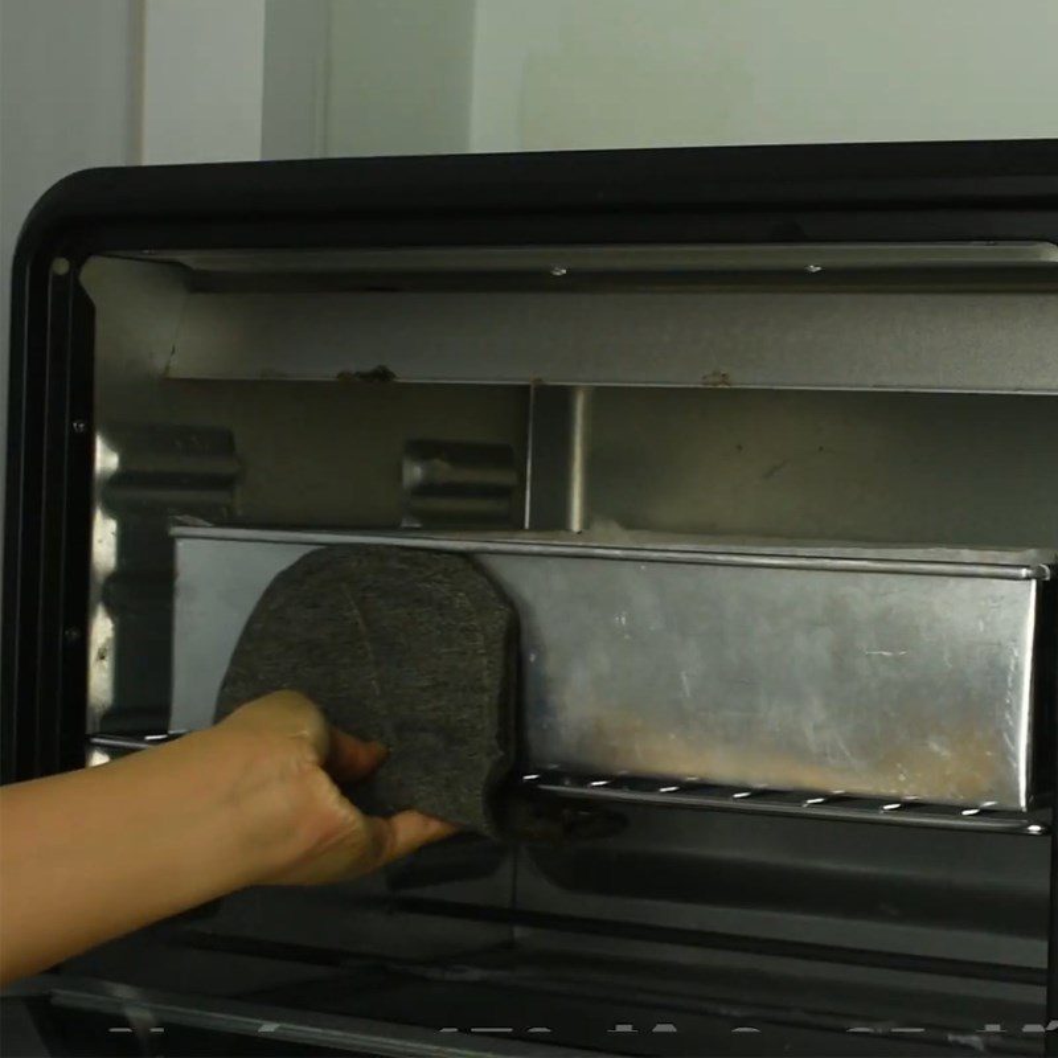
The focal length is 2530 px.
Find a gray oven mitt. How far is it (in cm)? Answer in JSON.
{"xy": [394, 669], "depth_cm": 98.5}
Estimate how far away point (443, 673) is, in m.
0.975
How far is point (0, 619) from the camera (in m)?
1.049
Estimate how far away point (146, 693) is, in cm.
108.9
